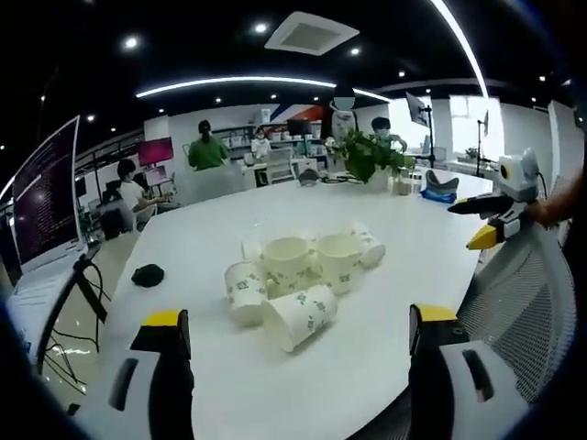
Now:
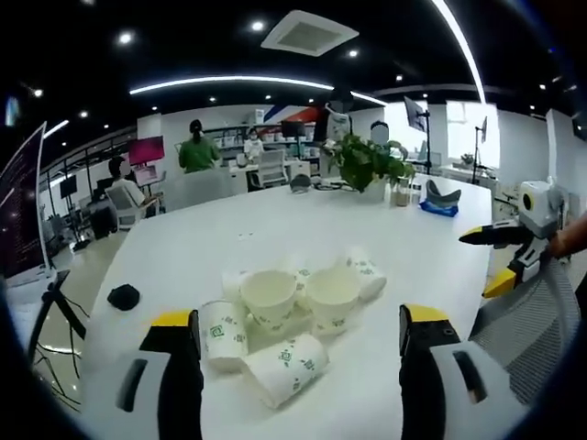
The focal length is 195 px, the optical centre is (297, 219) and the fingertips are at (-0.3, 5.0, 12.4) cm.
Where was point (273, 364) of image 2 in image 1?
[291, 303]
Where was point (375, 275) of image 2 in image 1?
[375, 243]
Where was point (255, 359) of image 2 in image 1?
[276, 302]
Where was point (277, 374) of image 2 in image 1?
[294, 310]
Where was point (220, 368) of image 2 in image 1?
[243, 321]
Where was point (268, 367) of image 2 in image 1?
[287, 306]
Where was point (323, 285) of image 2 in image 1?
[331, 247]
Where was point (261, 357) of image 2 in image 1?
[281, 300]
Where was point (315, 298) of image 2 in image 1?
[325, 253]
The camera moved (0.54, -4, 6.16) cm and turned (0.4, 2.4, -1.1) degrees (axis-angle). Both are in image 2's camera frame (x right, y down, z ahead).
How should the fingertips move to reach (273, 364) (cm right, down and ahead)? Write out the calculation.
Match in image 1: (291, 303)
Lens distortion: too large to triangulate
Estimated depth ~ 14.5 cm
Right of the camera ~ -2.3 cm
Down from the camera ~ 13.6 cm
From the fingertips = (right, down, depth) - fingertips = (-2.3, 13.6, 14.5) - (-0.3, 5.0, 12.4) = (-2.0, 8.6, 2.1) cm
Would the fingertips close on that exact spot? no
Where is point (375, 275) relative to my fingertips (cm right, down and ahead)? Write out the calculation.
Match in image 1: (375, 243)
Lens distortion: too large to triangulate
Estimated depth ~ 27.9 cm
Right of the camera ~ 12.2 cm
Down from the camera ~ 8.7 cm
From the fingertips = (right, down, depth) - fingertips = (12.2, 8.7, 27.9) - (-0.3, 5.0, 12.4) = (12.5, 3.7, 15.5) cm
Would the fingertips close on that exact spot? no
